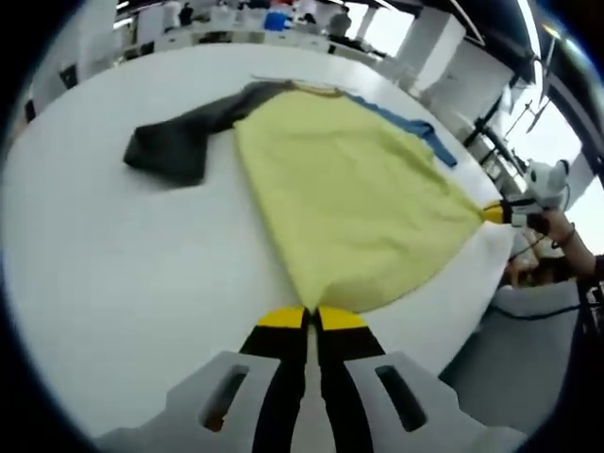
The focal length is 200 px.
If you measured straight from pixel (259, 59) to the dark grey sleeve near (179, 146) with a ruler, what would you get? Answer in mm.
501mm
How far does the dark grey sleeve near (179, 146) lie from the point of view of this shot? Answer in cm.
17cm
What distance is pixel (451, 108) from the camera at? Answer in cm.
316cm
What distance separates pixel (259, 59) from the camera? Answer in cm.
45cm
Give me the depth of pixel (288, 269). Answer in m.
0.15m
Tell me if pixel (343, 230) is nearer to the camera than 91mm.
no
